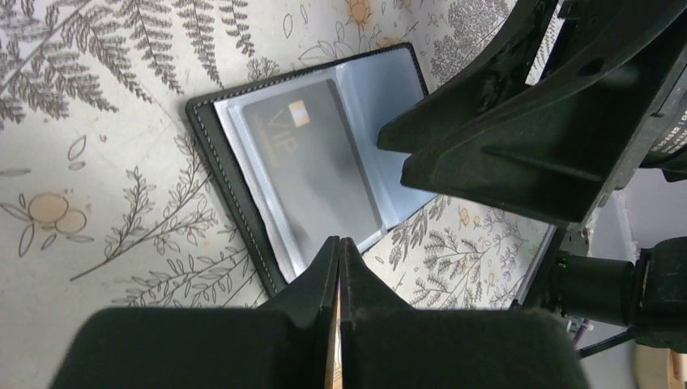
Q: Give me the depth of the surface at (164,211). Use cm. Roughly is fine. Tell me briefly.
A: 14 centimetres or so.
Q: What's the range from the camera to the surface at (479,195)? Use cm. Roughly is fine. Answer in a sentence.
A: It's about 15 centimetres away.
Q: Looking at this photo, what's the depth of the surface at (322,30)? Use cm. Roughly is fine. Tell me briefly.
A: Approximately 19 centimetres.
Q: Tell which is farther away: the surface at (353,36) or the surface at (54,282). Tell me briefly.
A: The surface at (353,36).
Q: Pick the farther one: the surface at (405,164) or the surface at (326,251). Tell me briefly.
A: the surface at (405,164)
